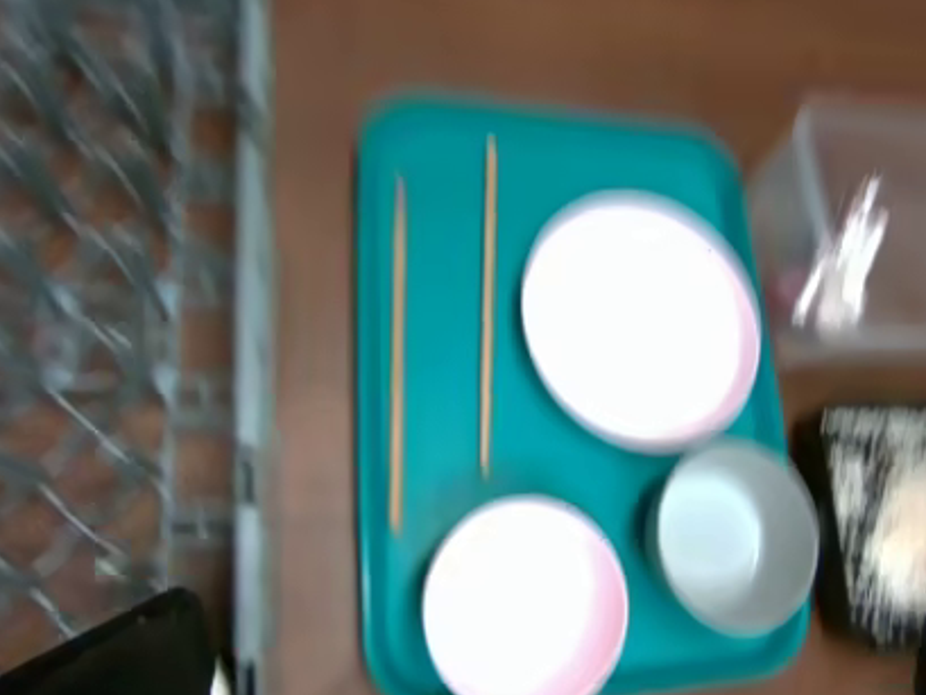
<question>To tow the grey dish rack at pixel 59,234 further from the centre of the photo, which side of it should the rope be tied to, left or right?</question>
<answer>left</answer>
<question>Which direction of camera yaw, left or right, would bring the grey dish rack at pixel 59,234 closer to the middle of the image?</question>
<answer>left</answer>
